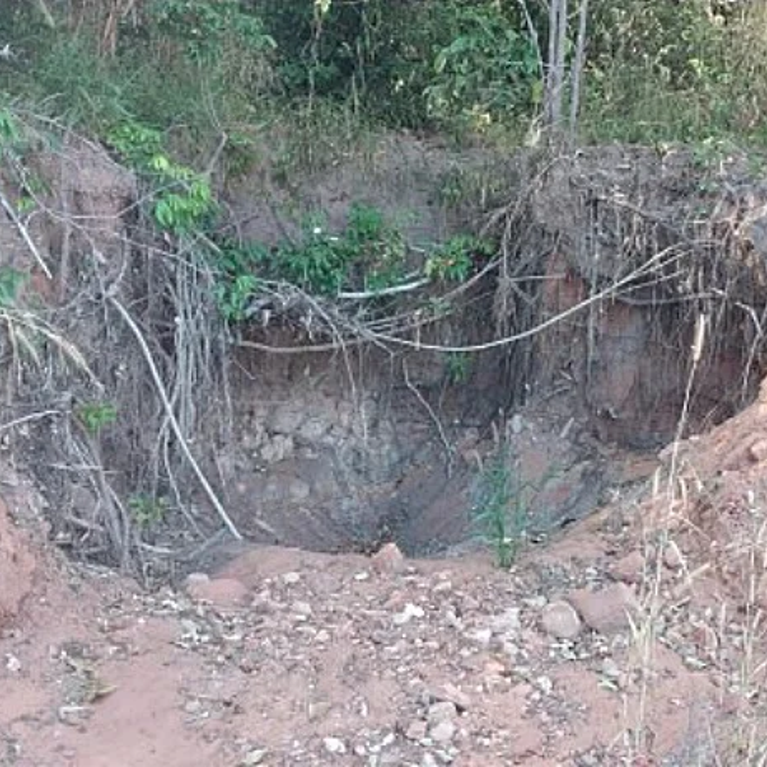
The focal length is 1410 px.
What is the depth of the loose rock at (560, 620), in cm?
406.6
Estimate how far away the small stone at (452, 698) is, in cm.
374.4
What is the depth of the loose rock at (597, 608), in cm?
409.4
